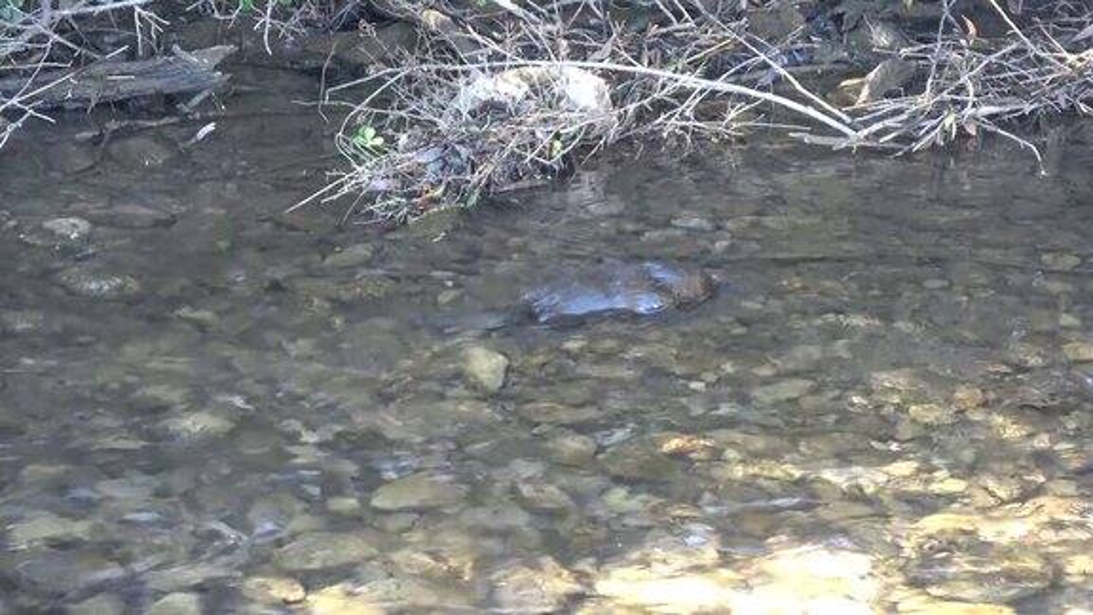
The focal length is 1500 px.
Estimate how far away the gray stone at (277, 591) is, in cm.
335.4
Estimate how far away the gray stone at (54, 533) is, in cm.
358.2
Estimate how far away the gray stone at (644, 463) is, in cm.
390.6
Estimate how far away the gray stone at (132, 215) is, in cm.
561.3
